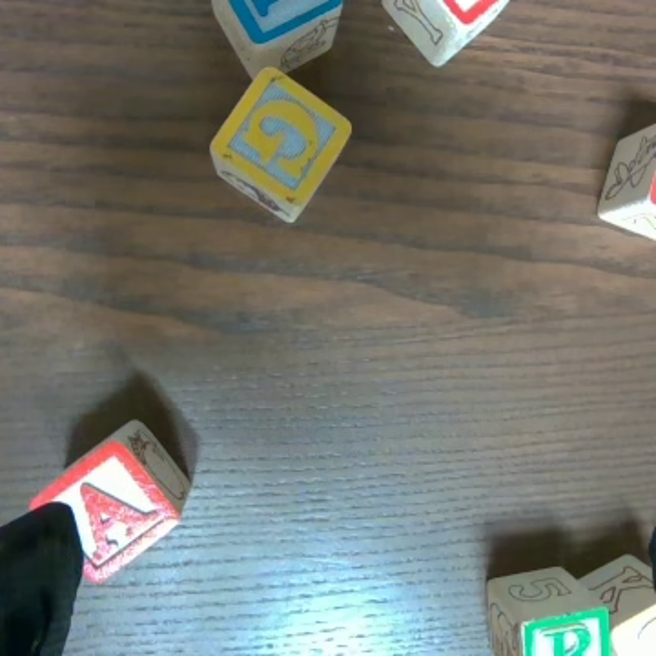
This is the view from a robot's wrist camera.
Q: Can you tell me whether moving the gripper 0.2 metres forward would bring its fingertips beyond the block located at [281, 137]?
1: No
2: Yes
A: 2
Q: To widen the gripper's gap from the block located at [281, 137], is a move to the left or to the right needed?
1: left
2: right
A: 2
